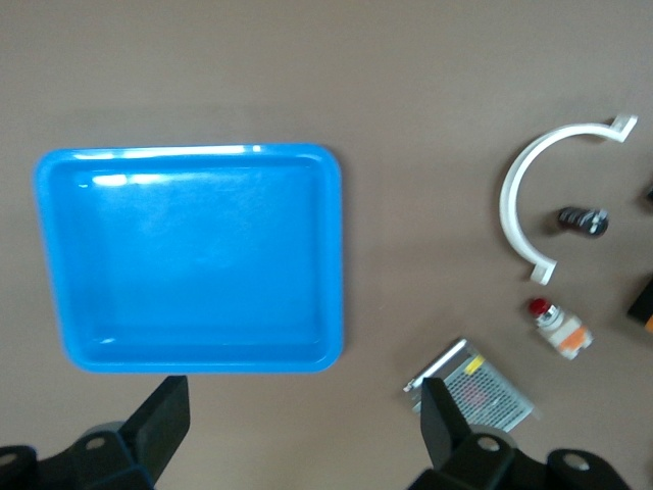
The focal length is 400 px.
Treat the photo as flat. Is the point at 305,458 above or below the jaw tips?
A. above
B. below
B.

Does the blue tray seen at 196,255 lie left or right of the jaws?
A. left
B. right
A.

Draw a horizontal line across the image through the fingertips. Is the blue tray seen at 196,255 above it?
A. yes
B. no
A.

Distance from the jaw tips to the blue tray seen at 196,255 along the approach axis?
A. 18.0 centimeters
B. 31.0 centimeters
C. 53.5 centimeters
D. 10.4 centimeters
B.

